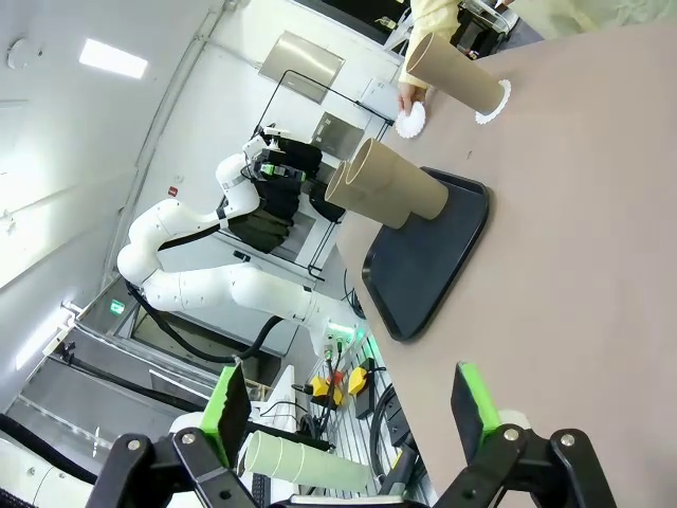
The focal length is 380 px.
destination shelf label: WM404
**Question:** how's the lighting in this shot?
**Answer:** it's brightly lit, with the ceiling lights blown out to white.

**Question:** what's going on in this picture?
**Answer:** a sideways view past a gripper's green-tipped fingers shows a tan table with brown cups, white scalloped discs and a black tray, with a white robot arm beside it and a person's hand at the table edge.

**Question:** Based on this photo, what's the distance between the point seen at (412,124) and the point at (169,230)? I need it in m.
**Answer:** 0.75 m

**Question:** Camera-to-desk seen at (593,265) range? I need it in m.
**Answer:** 0.30 m

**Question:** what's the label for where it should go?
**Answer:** WM404

